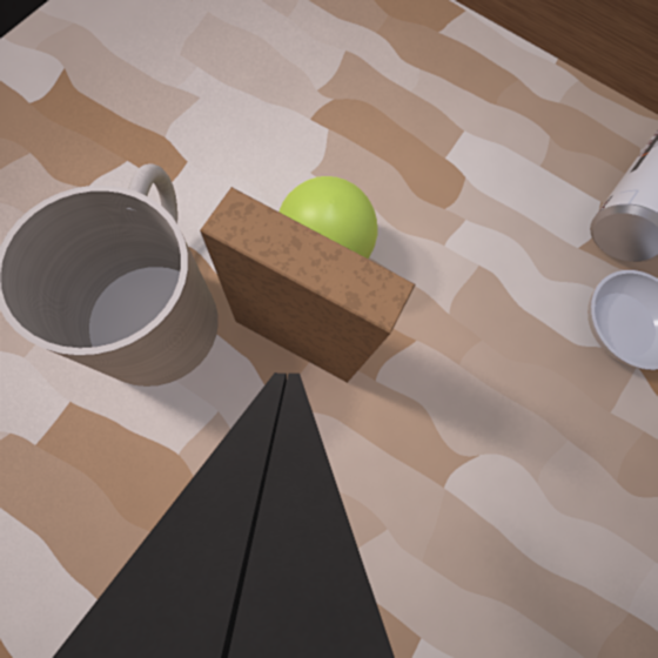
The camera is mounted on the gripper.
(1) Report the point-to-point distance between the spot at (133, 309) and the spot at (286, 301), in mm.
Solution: roughly 140 millimeters
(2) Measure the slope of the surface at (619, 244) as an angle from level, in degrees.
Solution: roughly 90°
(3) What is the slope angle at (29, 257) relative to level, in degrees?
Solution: roughly 90°
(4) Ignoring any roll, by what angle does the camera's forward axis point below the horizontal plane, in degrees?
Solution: roughly 73°
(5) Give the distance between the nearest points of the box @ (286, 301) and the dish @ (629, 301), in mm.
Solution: roughly 162 millimeters
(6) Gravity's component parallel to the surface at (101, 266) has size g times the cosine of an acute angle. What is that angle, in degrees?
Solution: roughly 0°
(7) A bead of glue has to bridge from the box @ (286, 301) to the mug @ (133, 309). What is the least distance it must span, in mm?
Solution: roughly 12 millimeters
